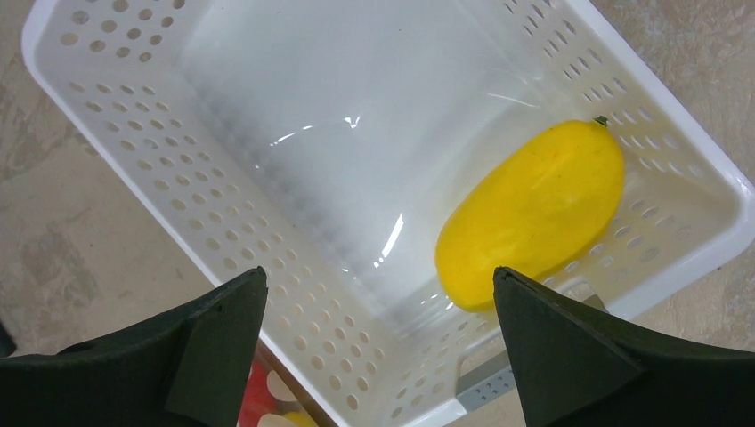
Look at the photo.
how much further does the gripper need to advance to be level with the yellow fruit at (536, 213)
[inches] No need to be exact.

2 inches.

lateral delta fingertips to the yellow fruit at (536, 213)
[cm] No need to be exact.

Right by 8 centimetres.

